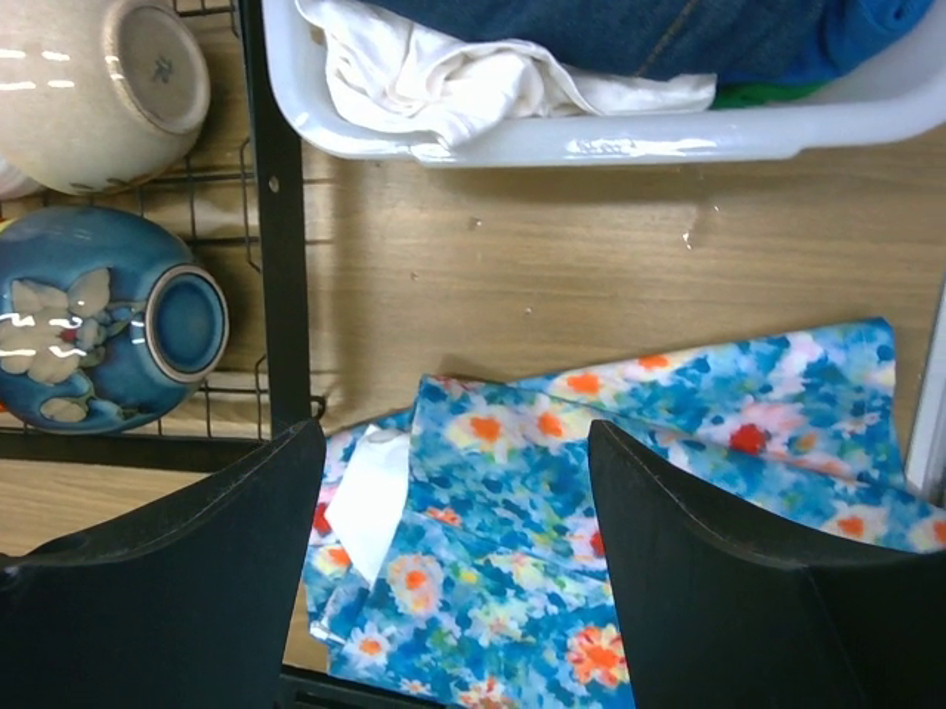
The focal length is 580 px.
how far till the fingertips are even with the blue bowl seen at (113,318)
About 0.103 m
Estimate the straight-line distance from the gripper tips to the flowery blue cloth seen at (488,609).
About 0.243 m
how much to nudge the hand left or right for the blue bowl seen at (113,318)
0.159 m left
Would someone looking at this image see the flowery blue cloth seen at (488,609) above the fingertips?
No
